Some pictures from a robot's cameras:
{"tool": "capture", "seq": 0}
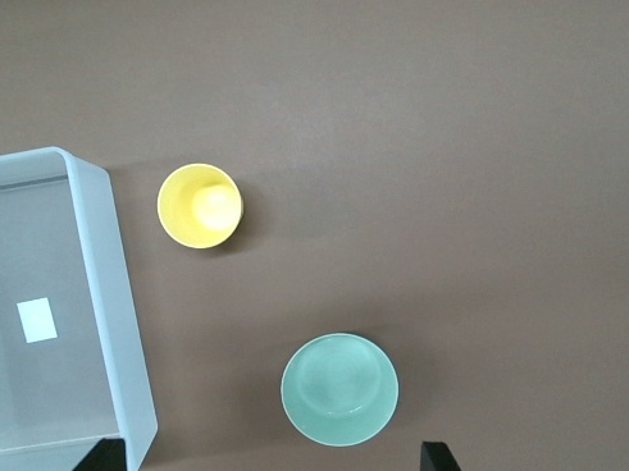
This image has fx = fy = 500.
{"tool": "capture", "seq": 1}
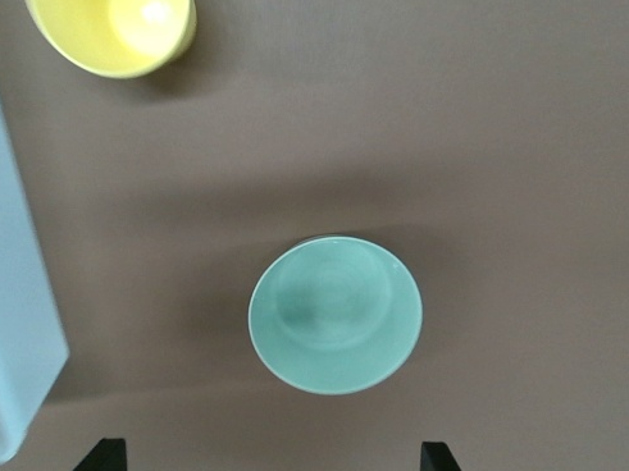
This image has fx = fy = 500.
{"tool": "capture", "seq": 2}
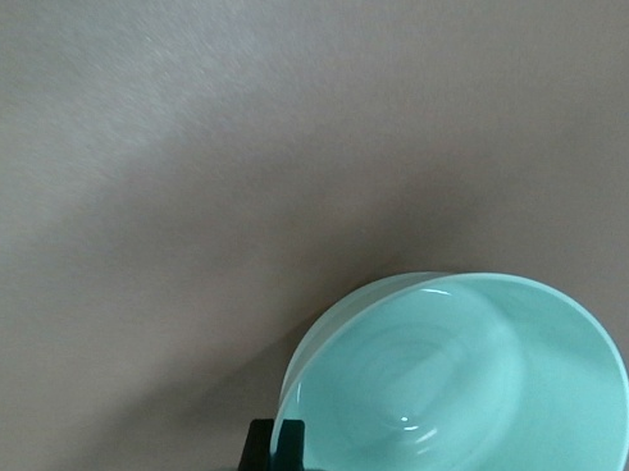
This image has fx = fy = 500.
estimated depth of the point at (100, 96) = 15 cm
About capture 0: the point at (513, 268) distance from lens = 53 cm
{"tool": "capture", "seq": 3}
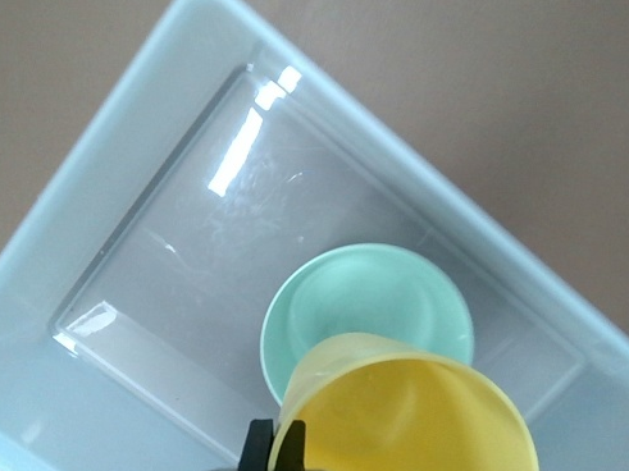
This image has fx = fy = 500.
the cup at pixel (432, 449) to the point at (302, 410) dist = 6 cm
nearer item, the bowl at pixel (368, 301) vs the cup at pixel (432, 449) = The cup
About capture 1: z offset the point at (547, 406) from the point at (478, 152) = 7 cm
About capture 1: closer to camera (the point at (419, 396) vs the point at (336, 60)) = The point at (336, 60)
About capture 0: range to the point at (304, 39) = 52 cm
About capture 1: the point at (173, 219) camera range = 36 cm
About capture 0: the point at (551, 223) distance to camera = 53 cm
